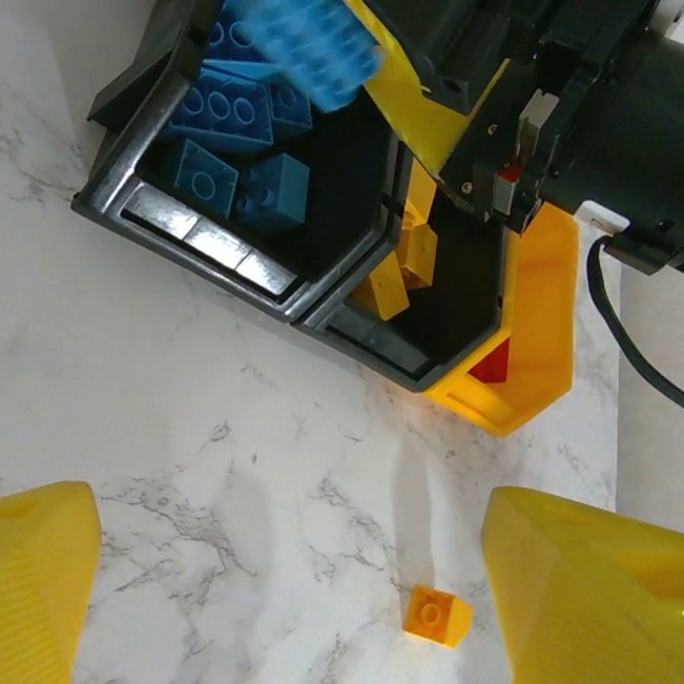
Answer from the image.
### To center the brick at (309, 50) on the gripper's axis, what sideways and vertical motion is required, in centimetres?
0.5 centimetres to the right, 6.5 centimetres up

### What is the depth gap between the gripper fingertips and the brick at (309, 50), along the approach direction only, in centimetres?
approximately 15.7 centimetres

